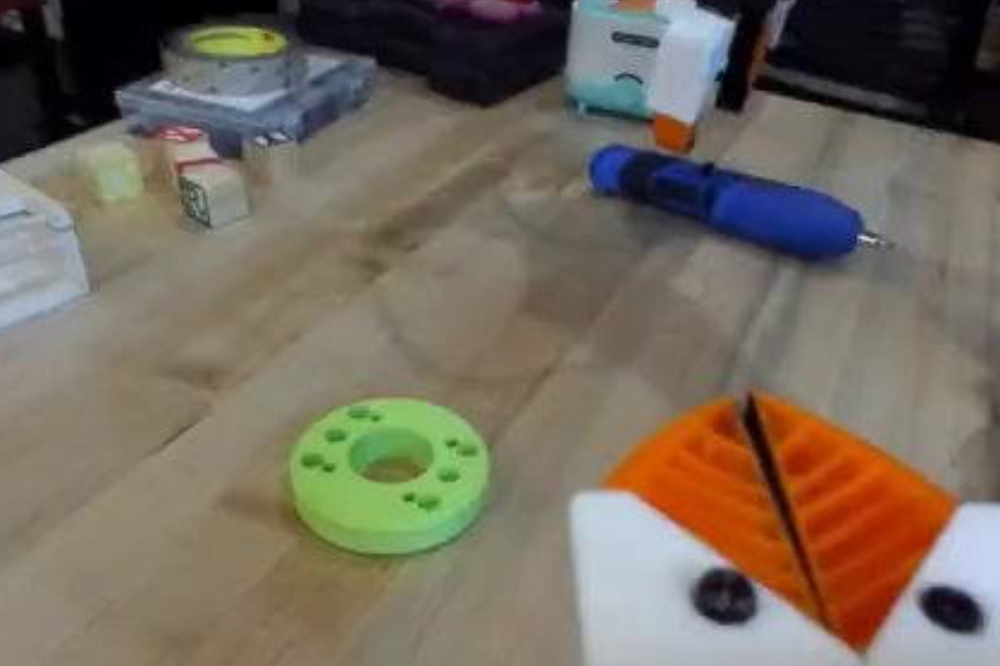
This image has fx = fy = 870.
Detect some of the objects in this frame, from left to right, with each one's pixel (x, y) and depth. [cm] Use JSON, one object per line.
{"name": "wooden toy block", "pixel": [110, 170], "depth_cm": 58.8}
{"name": "wooden toy block", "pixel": [213, 194], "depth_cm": 57.1}
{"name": "yellow tape roll", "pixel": [235, 58], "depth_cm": 68.1}
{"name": "wooden toy block", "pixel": [270, 158], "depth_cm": 63.2}
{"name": "green plastic disc", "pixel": [371, 476], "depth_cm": 40.4}
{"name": "blue electric screwdriver", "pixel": [786, 218], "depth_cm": 60.5}

